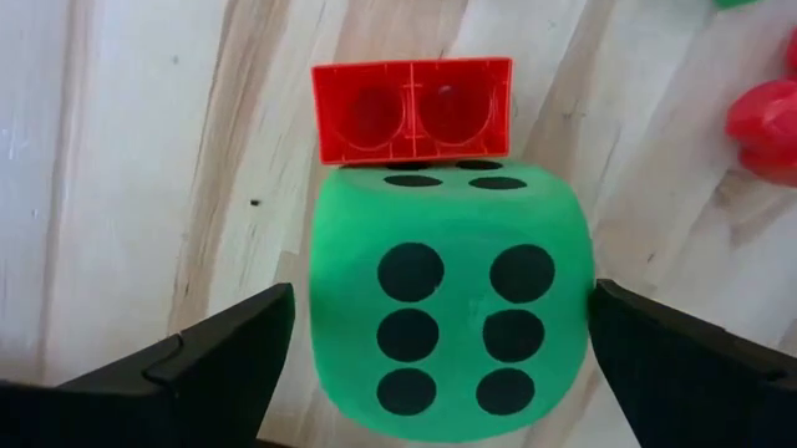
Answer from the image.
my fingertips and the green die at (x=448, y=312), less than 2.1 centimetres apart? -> yes
